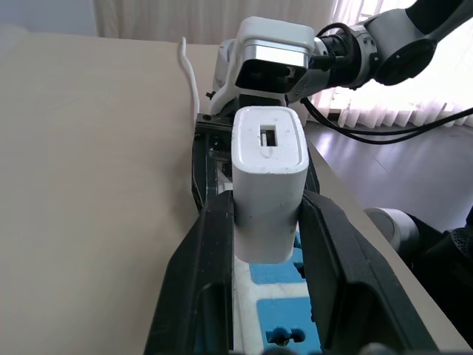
depth at the white charger (metres)	0.09
width across the white charger (metres)	0.02
the white charger length (metres)	0.06
